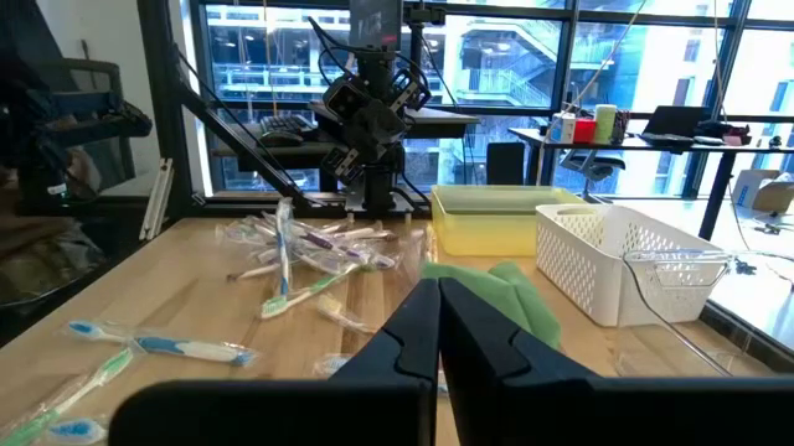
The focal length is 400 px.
Question: Up-down offset from the TCP line to the green toothbrush at pixel (51, 415), per the wrist camera? Use cm.
Answer: down 18.1 centimeters

Question: Where does the green toothbrush at pixel (51, 415) sit, left or right, with respect to the gripper?
Answer: left

Question: how much further forward from the fingertips to the green toothbrush at pixel (51, 415)
Use cm.
Answer: about 13.0 centimeters

